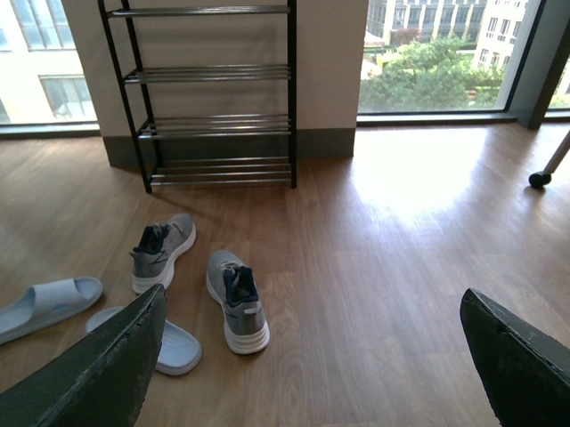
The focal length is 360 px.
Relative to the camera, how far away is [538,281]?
0.816 m

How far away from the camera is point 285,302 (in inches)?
30.84

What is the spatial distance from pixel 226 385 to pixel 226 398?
25 millimetres

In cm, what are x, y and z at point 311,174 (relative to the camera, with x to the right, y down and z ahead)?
(9.6, -15.9, 131.3)

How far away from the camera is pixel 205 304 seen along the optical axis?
784 mm

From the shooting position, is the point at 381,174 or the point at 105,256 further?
the point at 381,174

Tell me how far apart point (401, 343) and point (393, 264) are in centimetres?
23.5

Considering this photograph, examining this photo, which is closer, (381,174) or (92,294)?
(92,294)

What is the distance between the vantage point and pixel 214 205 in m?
1.140

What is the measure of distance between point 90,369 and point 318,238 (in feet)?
3.017

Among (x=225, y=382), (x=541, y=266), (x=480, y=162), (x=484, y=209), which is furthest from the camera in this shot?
(x=480, y=162)

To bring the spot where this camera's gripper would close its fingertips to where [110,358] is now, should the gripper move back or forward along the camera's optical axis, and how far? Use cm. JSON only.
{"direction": "back", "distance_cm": 2.9}

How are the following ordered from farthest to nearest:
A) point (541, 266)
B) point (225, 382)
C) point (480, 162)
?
point (480, 162)
point (541, 266)
point (225, 382)

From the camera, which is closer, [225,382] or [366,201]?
[225,382]

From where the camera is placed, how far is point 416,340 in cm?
69.4

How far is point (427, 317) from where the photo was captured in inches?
29.11

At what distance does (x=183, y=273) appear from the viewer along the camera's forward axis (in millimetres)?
868

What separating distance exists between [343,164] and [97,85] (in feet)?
3.125

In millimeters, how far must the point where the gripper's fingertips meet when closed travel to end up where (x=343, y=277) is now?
765

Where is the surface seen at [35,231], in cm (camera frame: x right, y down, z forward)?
(-74.6, 4.2, 104.8)

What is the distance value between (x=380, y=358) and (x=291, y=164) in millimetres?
782

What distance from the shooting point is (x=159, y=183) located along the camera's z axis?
1.281 meters

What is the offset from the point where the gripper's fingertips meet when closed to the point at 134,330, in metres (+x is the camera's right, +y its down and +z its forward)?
(-0.042, 0.003, -0.021)

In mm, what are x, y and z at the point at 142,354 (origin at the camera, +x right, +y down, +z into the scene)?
(-34, 33, 85)

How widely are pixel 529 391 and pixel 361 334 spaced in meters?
0.674

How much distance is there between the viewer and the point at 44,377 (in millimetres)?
64

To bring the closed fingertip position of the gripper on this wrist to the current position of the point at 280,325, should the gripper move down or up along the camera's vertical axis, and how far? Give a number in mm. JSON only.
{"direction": "down", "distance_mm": 200}
